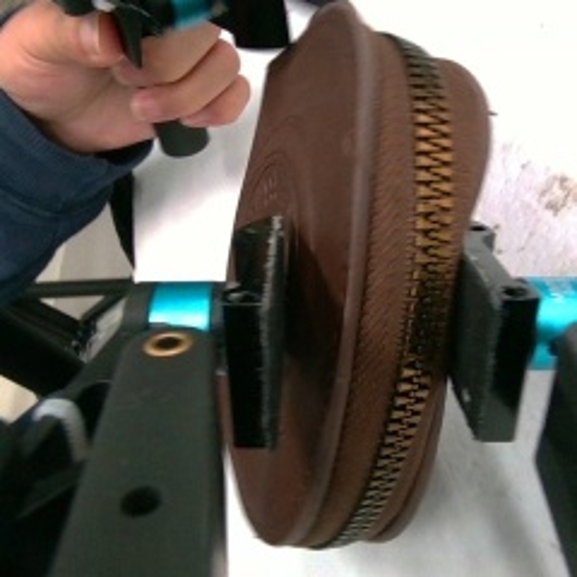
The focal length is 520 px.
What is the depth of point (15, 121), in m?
0.244
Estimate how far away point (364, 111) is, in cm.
9.8
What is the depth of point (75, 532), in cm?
4.7
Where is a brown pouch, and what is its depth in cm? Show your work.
Position in the image: (371, 138)
Edges: (298, 543), (388, 37)
Span in pixels = √((388 - 298)² + (543 - 37)²) = 514 px
True span ≈ 10.2 cm
Depth = focal length × true span / span in pixels = 520 × 10.2 / 514 = 10.3 cm
